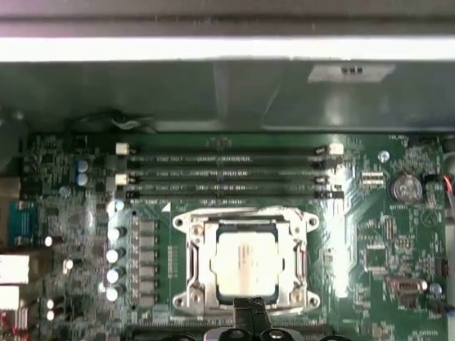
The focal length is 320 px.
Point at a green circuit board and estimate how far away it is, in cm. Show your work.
Location: (371, 260)
Opposite edges: (55, 254), (445, 254)
Apparent span = 445 − 55 = 390 px
True span ≈ 27.9 cm
Depth = focal length × true span / apparent span = 320 × 27.9 / 390 = 22.9 cm
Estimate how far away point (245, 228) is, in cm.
22.4
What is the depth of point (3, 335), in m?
0.211
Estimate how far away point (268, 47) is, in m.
0.083
